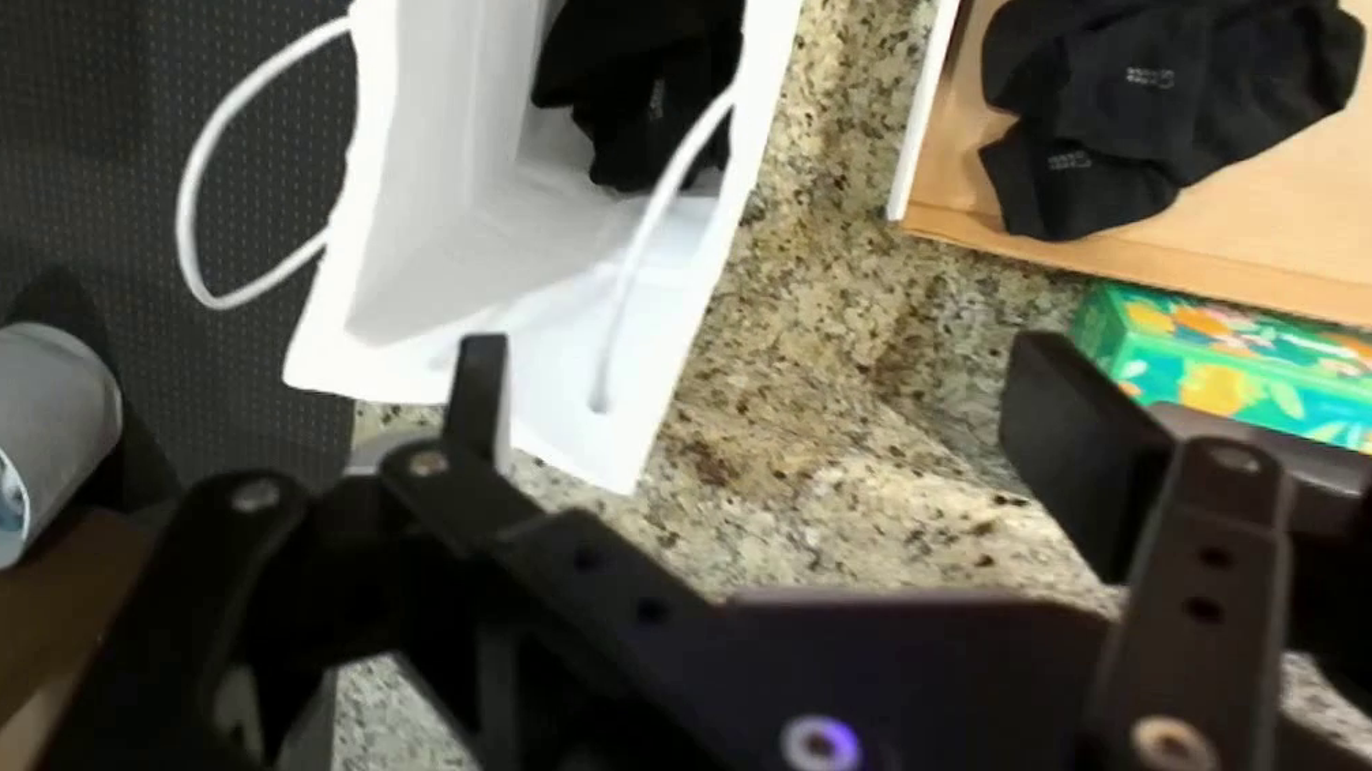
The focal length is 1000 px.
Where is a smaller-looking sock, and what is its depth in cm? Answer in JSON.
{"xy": [1072, 194], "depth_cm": 58.7}
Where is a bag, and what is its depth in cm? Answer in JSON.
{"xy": [473, 241], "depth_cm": 53.2}
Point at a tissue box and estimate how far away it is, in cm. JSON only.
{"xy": [1333, 384], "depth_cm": 53.2}
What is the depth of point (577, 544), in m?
0.10
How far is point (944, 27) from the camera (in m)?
0.57
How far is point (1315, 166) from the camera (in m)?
0.57
